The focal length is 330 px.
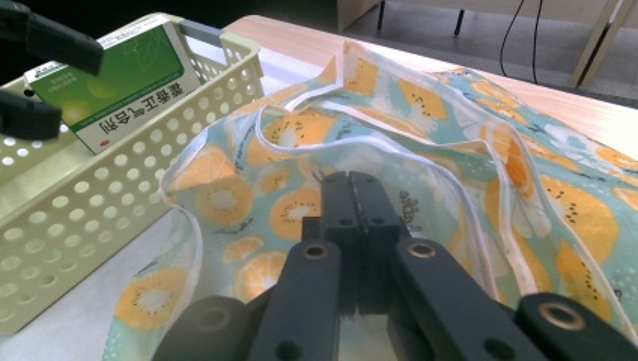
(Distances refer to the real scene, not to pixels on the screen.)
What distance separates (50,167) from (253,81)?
0.836ft

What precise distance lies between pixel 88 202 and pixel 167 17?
0.725 feet

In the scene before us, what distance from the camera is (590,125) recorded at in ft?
0.950

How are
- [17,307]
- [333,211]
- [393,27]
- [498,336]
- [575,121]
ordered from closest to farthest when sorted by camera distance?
[498,336] < [333,211] < [17,307] < [575,121] < [393,27]

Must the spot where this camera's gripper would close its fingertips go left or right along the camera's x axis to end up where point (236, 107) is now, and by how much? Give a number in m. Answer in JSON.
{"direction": "left", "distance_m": 0.080}

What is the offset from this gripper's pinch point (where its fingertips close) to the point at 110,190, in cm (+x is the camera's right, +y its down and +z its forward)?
(-15.8, 0.1, 12.1)

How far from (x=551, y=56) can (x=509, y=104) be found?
141.9 centimetres

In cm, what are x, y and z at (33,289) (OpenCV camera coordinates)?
(-19.4, 7.5, 22.2)

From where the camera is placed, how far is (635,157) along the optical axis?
0.846 feet

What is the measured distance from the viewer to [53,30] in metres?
0.202

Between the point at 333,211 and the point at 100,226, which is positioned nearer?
the point at 333,211

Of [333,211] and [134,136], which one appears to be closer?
[333,211]

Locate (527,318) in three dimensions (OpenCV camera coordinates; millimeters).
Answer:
(35, 23, 54)

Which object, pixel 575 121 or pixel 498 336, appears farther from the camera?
pixel 575 121

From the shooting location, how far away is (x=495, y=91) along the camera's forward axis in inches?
11.96

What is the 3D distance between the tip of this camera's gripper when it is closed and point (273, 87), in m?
0.300

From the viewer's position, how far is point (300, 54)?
45.2cm

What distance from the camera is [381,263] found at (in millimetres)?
80

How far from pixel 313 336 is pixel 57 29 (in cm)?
25.3

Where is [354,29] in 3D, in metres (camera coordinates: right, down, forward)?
(0.205, -0.860, 1.858)

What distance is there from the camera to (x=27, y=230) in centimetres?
20.4

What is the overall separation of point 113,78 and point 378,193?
12.99 inches

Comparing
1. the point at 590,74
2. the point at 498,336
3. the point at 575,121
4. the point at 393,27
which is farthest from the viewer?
the point at 393,27

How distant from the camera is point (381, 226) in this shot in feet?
0.260

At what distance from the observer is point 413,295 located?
62 mm

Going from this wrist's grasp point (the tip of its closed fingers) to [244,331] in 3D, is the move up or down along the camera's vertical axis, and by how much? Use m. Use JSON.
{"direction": "down", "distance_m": 0.019}

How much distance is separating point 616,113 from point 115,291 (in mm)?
443
